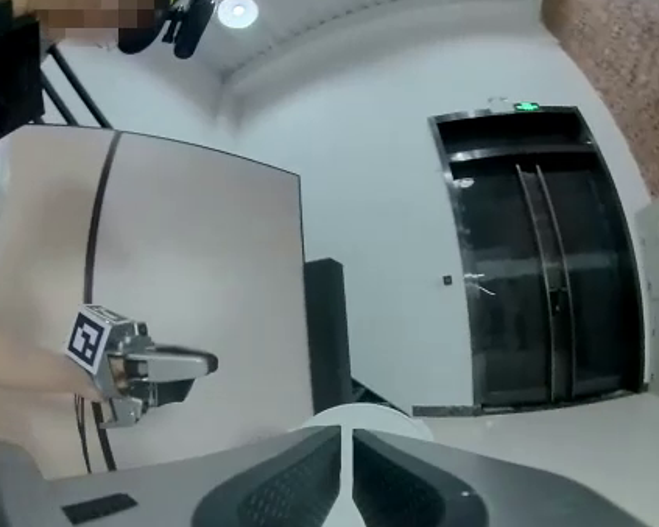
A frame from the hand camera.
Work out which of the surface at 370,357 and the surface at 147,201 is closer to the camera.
The surface at 147,201 is closer to the camera.
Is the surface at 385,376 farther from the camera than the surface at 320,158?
no
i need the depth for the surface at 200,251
I'd say 90cm.
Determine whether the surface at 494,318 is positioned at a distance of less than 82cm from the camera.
no
